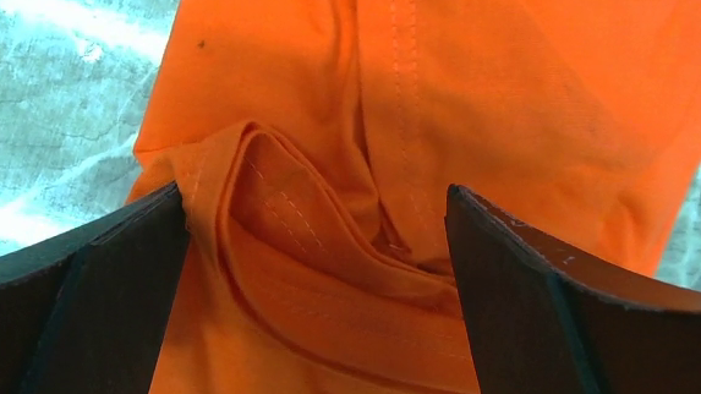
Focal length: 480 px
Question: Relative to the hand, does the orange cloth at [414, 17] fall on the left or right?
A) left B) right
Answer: B)

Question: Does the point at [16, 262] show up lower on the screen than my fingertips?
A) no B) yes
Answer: B)

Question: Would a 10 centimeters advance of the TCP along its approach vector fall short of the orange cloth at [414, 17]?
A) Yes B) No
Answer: B)

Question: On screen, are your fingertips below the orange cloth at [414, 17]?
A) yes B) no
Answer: A)

